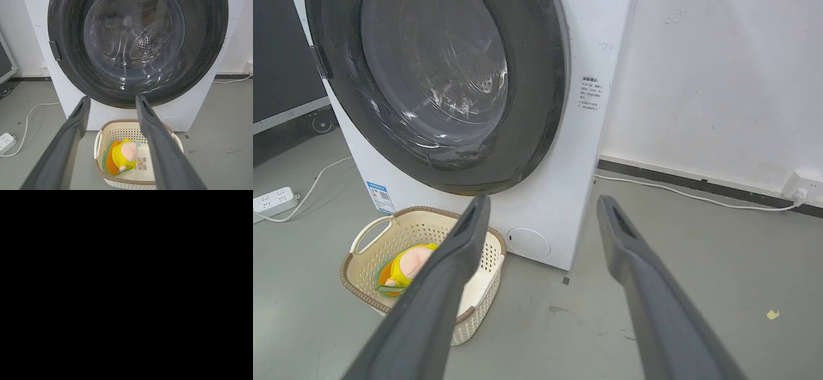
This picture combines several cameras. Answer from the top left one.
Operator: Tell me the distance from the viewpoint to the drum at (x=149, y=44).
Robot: 17.2 inches
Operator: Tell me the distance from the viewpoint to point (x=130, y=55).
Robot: 18.0 inches
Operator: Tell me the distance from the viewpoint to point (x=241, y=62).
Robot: 40.2 inches
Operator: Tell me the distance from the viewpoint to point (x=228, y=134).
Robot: 27.3 inches
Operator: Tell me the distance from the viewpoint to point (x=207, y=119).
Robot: 30.7 inches
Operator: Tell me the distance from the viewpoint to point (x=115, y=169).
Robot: 19.2 inches
